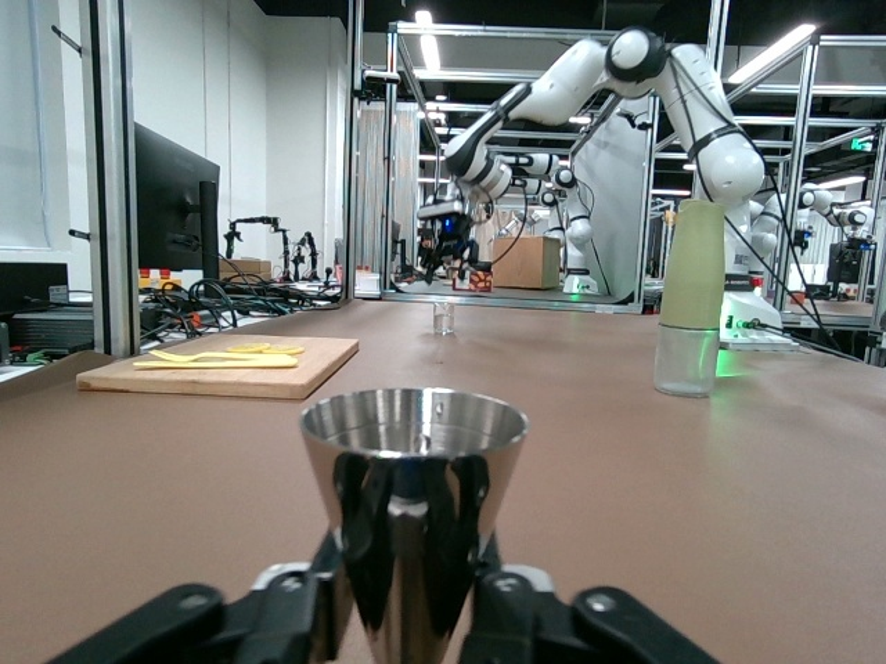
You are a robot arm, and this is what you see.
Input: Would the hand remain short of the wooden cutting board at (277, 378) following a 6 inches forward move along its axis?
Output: yes
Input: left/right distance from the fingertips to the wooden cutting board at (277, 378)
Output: I'd say 17.3 centimeters to the left.
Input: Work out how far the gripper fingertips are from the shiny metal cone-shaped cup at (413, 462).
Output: My estimate: 8.0 centimeters.
